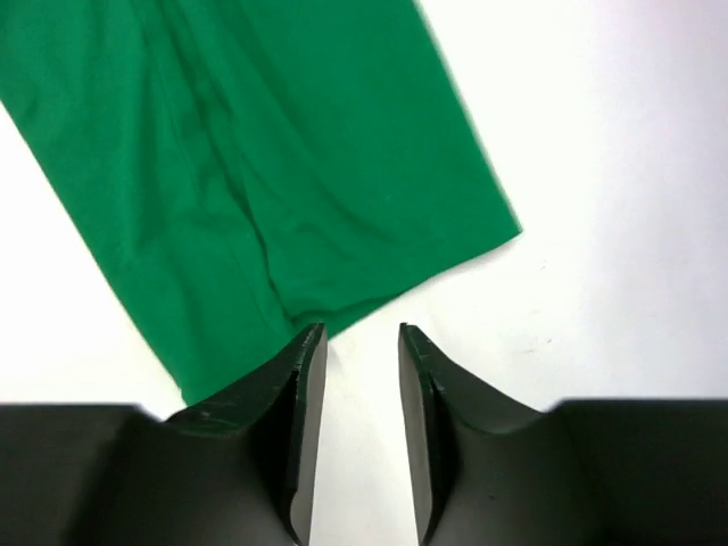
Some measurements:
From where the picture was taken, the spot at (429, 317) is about 0.258 m away.
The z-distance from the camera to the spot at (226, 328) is 0.243 m.
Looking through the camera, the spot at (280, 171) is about 0.239 m away.
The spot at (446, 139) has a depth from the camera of 0.241 m.
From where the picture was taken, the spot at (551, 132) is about 0.249 m away.
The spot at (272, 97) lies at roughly 0.228 m from the camera.
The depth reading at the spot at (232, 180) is 0.237 m.
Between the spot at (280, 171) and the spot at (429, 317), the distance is 0.116 m.
